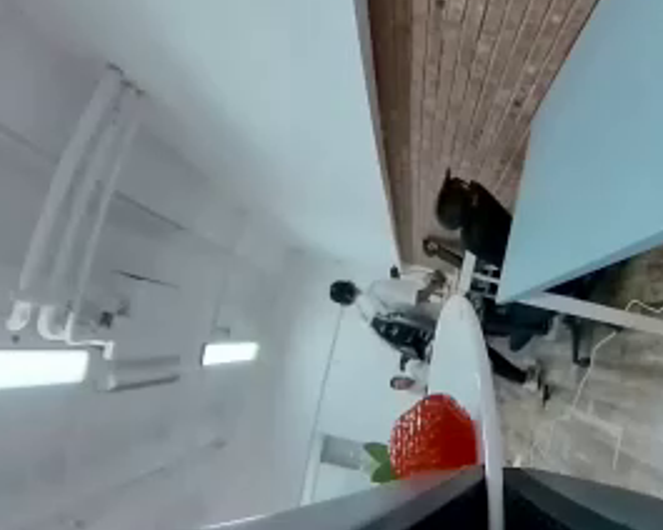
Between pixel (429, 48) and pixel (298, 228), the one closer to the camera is pixel (429, 48).
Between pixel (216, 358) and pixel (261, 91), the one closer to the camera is pixel (261, 91).
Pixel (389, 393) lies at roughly 4.54 m from the camera.
